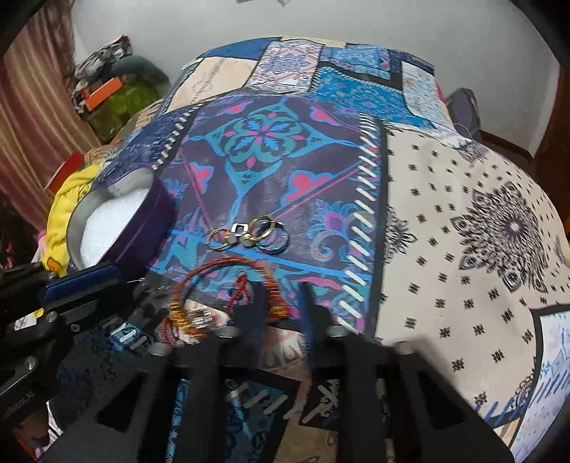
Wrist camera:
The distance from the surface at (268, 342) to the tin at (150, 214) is 11 cm.
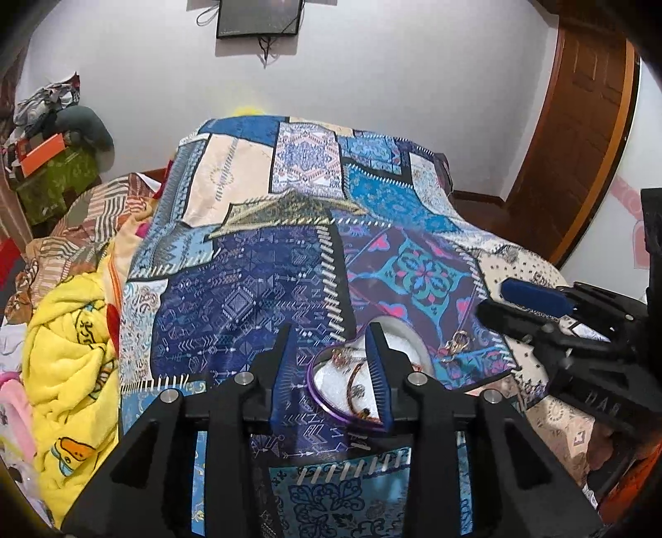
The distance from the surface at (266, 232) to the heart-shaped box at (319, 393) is 19 cm.
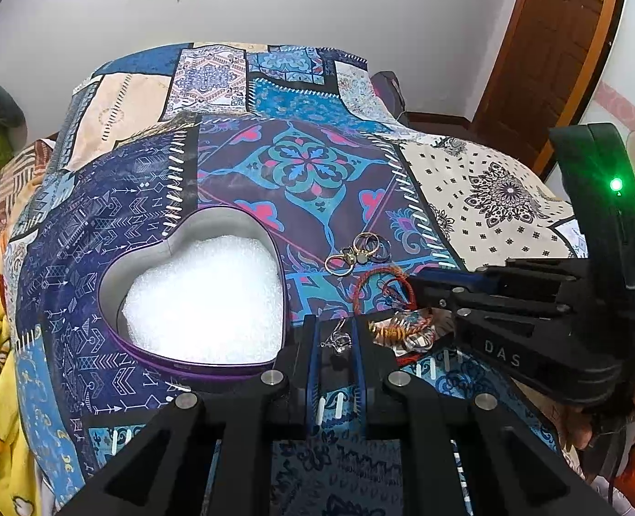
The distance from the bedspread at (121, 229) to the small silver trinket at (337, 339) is 17 cm.
